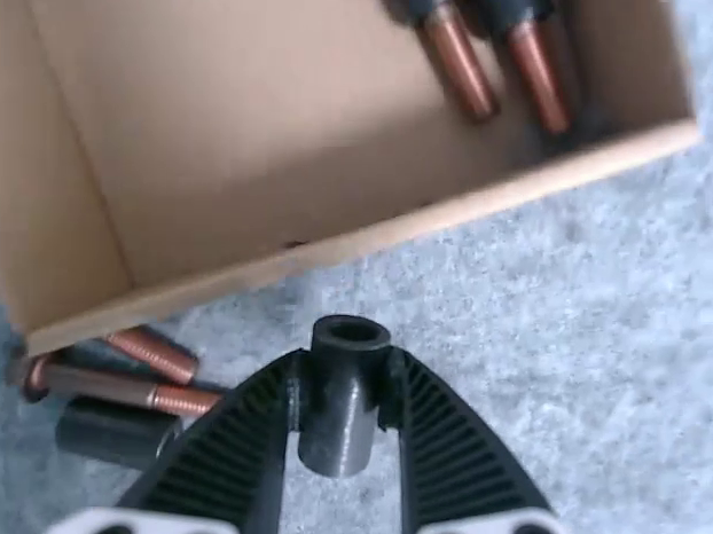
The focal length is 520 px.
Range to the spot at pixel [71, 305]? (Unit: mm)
The spot at pixel [71, 305] sits 138 mm from the camera.
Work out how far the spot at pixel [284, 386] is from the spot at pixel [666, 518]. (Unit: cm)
The straight-line distance between the spot at pixel [284, 386] and the spot at pixel [666, 518] is 13.2 cm.
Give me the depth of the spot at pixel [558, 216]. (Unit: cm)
Looking through the camera, the spot at pixel [558, 216] is about 15.1 cm away.
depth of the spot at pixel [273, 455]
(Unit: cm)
The spot at pixel [273, 455] appears at a camera distance of 9.5 cm.
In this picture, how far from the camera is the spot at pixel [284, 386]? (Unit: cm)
The spot at pixel [284, 386] has a depth from the camera of 11.1 cm.
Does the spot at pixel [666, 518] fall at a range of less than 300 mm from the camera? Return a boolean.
true
